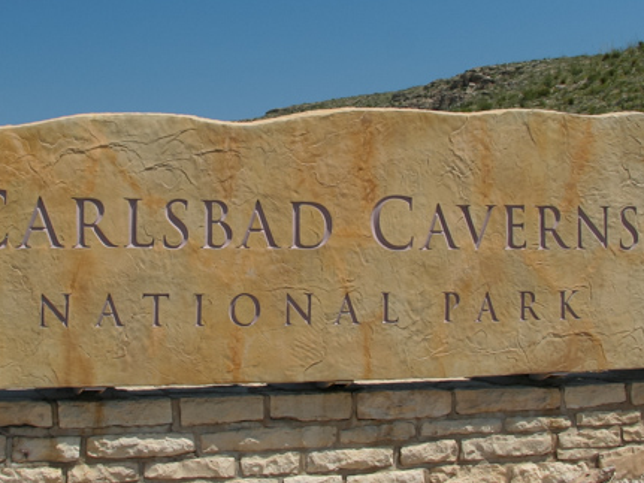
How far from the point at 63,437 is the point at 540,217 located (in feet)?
10.6

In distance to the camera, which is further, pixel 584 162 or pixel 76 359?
pixel 584 162

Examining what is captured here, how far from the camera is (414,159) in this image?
5229mm

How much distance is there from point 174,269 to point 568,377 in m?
2.74

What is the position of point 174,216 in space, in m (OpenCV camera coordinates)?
(-0.87, -0.15, 4.82)

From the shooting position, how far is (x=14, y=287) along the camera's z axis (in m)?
4.60

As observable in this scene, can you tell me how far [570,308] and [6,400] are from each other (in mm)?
3537

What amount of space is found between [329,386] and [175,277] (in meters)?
1.16

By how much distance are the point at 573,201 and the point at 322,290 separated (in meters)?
1.81

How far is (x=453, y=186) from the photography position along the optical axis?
5.31 m

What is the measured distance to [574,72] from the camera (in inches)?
1182

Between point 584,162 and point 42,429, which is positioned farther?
point 584,162

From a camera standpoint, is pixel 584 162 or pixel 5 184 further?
pixel 584 162

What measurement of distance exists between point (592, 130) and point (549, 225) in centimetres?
72

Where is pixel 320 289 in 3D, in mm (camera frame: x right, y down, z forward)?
(-15, 287, 5040)

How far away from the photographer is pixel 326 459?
5.05 metres

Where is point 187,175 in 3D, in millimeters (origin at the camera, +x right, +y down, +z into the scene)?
(-793, -386, 4838)

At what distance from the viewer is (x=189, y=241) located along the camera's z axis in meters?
4.84

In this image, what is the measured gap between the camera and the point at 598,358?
561 cm

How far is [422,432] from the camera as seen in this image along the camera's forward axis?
5275 millimetres

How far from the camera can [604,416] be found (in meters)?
5.72
